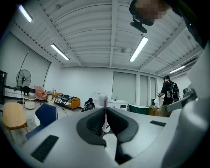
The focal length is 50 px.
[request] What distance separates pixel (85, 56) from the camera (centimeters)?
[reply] ~231.9 centimeters
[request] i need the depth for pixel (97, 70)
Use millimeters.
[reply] ~3048 millimeters
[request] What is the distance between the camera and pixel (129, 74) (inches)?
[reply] ~120.1 inches
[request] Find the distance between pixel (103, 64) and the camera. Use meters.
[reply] ~2.875 meters
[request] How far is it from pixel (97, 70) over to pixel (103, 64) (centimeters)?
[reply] ~49.7 centimeters
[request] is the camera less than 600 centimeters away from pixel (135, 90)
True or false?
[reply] true
